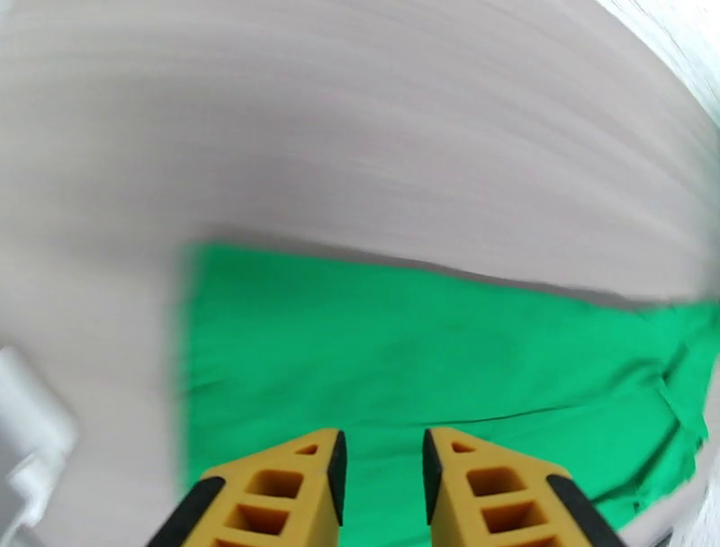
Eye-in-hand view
**Question:** State the lateral offset of the green cloth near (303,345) with respect to the gripper tips. Give it in centimeters. Answer in JSON. Positive means right.
**Answer:** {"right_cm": -3.3}

